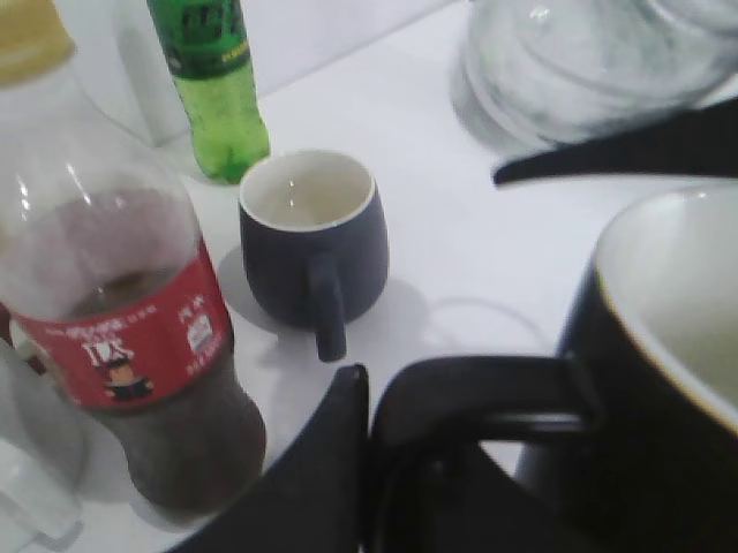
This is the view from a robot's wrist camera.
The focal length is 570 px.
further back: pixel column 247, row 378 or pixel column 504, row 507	pixel column 247, row 378
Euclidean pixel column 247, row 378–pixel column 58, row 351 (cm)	16.7
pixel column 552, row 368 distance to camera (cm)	7.9
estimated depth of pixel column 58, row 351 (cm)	16.5
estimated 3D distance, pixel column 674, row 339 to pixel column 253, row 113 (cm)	39.7
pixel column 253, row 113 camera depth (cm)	45.6
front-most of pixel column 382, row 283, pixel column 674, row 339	pixel column 674, row 339
